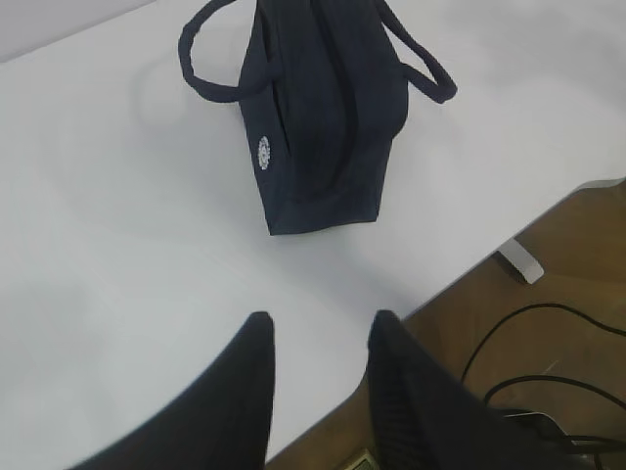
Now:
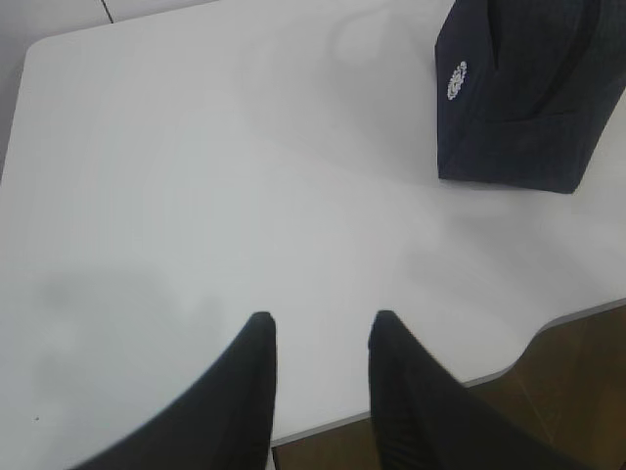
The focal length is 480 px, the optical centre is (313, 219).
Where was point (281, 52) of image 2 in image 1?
[83, 121]
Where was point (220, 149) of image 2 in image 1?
[50, 252]
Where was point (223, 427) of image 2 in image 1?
on the gripper
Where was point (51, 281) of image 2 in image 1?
out of view
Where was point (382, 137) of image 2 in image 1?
[211, 200]
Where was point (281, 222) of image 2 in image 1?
[138, 317]
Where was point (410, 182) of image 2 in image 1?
[247, 242]
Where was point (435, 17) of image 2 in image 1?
[229, 55]
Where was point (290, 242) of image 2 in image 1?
[152, 335]
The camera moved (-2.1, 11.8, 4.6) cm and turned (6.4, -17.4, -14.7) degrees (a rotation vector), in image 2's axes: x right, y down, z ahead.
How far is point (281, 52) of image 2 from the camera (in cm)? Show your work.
Same point in image 1: (83, 121)
Lens distortion: small
Corrected for the turn = (83, 121) rotated by (-6.4, 17.4, 14.7) degrees = (267, 150)
Parallax in y = 150 − 52 = 98 px
Pixels from centre = 150 − 219 = -69 px
Depth = (focal length × move down − pixels from centre × move ahead) ÷ parallax = (480 × 11.8 − (-69) × 4.6) ÷ 98 = (5664 − (-317.4)) ÷ 98 = 5981.4 ÷ 98 = 61.0 cm
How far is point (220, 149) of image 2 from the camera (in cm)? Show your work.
Same point in image 1: (50, 252)
Lens distortion: small
Corrected for the turn = (50, 252) rotated by (-6.4, 17.4, 14.7) degrees = (208, 256)
Parallax in y = 256 − 149 = 107 px
Pixels from centre = 256 − 219 = 37 px
Depth = (focal length × move down − pixels from centre × move ahead) ÷ parallax = (480 × 11.8 − 37 × 4.6) ÷ 107 = (5664 − 170.2) ÷ 107 = 5493.8 ÷ 107 = 51.3 cm
